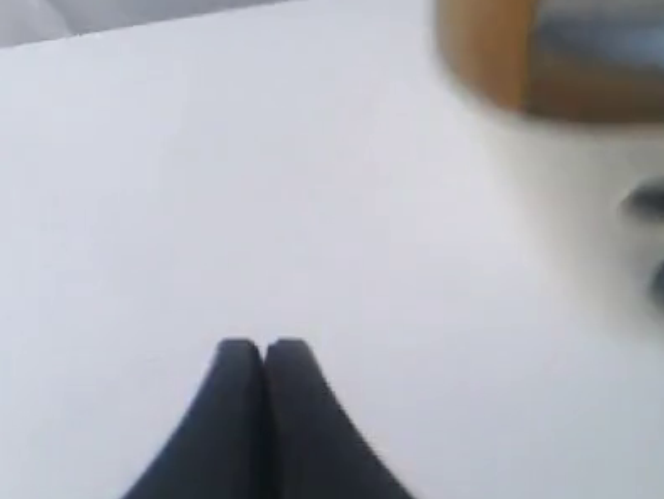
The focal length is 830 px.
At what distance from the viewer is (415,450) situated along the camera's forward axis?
0.344 m

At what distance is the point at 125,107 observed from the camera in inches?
21.21

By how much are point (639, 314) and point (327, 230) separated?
15.1 centimetres

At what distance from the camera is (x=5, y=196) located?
0.511 meters

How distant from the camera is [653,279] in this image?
32.2 cm

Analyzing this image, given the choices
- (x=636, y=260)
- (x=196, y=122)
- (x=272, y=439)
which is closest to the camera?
(x=272, y=439)

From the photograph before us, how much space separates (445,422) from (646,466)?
0.073 m

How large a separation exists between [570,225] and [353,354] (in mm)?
120

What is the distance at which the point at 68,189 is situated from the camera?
49.9 cm

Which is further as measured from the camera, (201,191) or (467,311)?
(201,191)

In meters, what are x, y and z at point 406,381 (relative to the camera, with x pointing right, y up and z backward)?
(0.031, -0.055, -0.363)

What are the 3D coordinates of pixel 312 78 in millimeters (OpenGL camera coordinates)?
(-12, 105, -503)

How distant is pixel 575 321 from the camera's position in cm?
35.7

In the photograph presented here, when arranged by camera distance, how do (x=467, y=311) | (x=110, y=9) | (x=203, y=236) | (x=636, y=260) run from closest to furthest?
(x=636, y=260) < (x=467, y=311) < (x=203, y=236) < (x=110, y=9)

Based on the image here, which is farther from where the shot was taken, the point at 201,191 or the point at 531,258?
the point at 201,191

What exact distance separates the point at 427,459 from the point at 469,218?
120mm

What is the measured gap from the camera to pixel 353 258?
0.409 m

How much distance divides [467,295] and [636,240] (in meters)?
0.099

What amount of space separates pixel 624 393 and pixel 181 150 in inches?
11.00

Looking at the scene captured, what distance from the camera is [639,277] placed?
0.324 metres

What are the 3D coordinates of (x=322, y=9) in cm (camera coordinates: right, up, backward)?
(-0.6, 16.1, -54.9)

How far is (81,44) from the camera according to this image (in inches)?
23.92

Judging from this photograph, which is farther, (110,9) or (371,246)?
(110,9)
